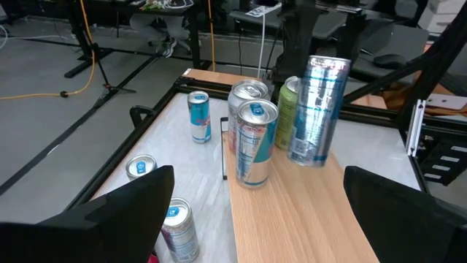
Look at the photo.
Would moving the silver can located at (179, 232) leftward in the camera view bring it horizontally closer to the green can located at (290, 87)?
[A] no
[B] yes
[A] no

If the arm swaps the places of the green can located at (290, 87) and the silver can located at (179, 232), which way does the silver can located at (179, 232) travel in the image, left or right?
[A] right
[B] left
[A] right

With y measured upward from the image's bottom edge, is the y of the silver can located at (179, 232) less than the y of the green can located at (290, 87)?
[A] yes
[B] no
[A] yes

